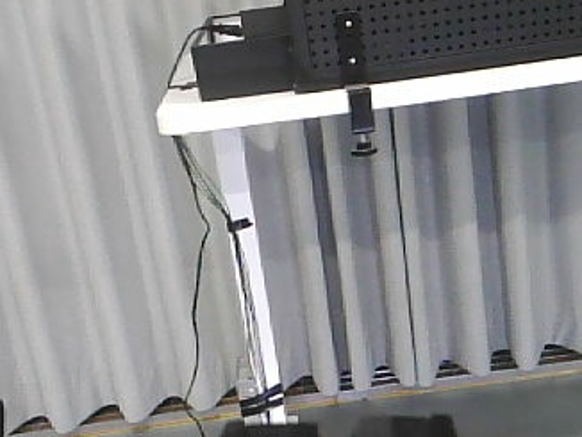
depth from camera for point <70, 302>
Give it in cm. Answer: It's roughly 202.3cm from the lens.
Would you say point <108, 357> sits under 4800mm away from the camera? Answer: Yes
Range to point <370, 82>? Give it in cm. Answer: Depth: 114.0cm.
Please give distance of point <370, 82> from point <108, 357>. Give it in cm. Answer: approx 114.0cm
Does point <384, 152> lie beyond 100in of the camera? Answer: No
